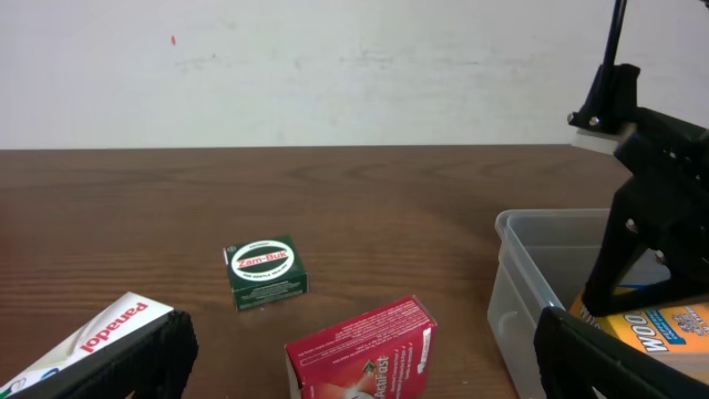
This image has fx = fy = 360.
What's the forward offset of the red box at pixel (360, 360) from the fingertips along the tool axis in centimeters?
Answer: 6.6 cm
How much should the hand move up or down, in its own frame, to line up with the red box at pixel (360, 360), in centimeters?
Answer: 9.2 cm down
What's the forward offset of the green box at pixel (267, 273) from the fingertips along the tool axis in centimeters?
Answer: 18.3 cm
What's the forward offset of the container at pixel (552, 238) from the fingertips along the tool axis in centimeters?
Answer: 16.8 cm
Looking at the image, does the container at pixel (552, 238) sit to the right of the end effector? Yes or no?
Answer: Yes
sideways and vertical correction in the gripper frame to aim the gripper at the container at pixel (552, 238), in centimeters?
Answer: 15.3 cm right, 7.9 cm down
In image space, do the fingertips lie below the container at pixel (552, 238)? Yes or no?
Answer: Yes
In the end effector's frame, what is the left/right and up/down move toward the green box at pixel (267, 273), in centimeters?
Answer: 7.8 cm left, 12.3 cm down
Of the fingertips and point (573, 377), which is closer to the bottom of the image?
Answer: Point (573, 377)
